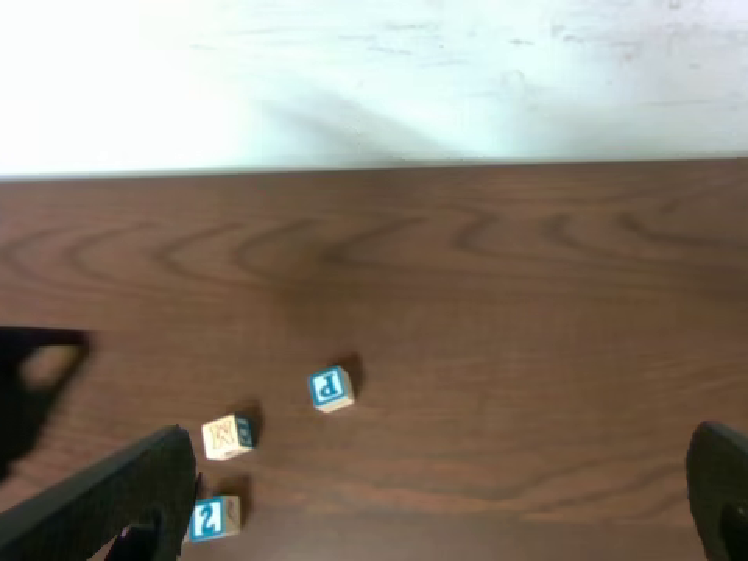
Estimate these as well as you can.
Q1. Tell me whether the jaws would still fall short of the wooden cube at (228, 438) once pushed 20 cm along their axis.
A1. Yes

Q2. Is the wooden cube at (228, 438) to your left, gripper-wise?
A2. Yes

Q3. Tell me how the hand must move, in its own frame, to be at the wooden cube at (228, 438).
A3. Left: 18.0 cm; down: 23.7 cm; forward: 26.6 cm

